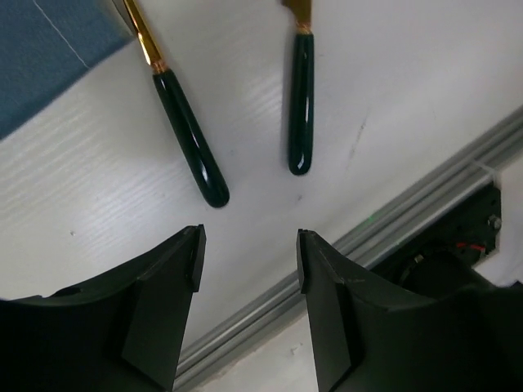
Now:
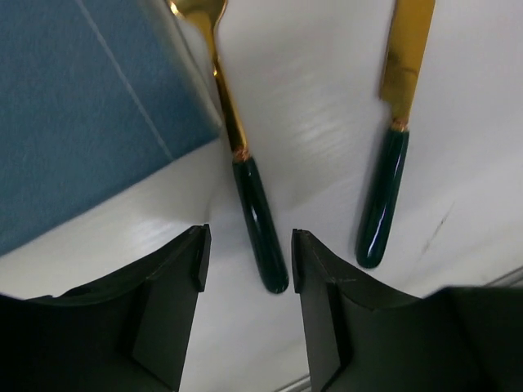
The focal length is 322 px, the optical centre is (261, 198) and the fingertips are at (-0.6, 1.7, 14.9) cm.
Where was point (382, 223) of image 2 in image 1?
[306, 133]
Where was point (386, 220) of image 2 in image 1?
[308, 130]
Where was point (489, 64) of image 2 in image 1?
out of view
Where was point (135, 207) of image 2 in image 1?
[65, 124]
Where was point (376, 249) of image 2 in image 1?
[305, 159]
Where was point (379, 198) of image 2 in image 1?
[301, 111]
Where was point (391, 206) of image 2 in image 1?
[310, 115]
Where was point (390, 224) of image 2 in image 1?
[312, 131]
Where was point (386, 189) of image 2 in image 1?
[305, 99]
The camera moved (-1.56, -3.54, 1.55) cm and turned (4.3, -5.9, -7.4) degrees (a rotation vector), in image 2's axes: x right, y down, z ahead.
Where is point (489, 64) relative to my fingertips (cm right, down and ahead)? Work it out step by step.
Same point in image 1: out of view, so can't triangulate
Estimated depth ≈ 15.1 cm
Right of the camera ≈ 10.9 cm
Down from the camera ≈ -6.4 cm
Offset = (right, down, depth) - fingertips = (10.9, -6.4, 15.1) - (-0.6, 1.7, 14.9) = (11.5, -8.1, 0.2) cm
If I closed now, would that point be between the fingertips? no
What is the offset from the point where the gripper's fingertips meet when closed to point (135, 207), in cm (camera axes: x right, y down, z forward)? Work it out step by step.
Same point in image 1: (65, 124)
Lens distortion: small
Without the rotation = (65, 124) rotated by (-4.3, 5.9, 7.4) degrees = (119, 131)
Parallax in y = 131 - 207 = -76 px
Pixels from centre = 131 - 198 = -67 px
Depth = (focal length * move down - pixels from centre * move ahead) / parallax = (322 * (-3.54) - (-67) * 1.55) / (-76) = (-1139.88 - (-103.85)) / (-76) = -1036.03 / (-76) = 13.6 cm
Right of the camera = (x - centre x) * depth / focal length = (135 - 261) * 13.6 / 322 = -5.3 cm
Down from the camera = (y - centre y) * depth / focal length = (207 - 198) * 13.6 / 322 = 0.4 cm
Offset = (right, down, depth) - fingertips = (-5.3, 0.4, 13.6) - (-0.6, 1.7, 14.9) = (-4.7, -1.3, -1.3) cm
If I closed now, would that point be between the fingertips? maybe
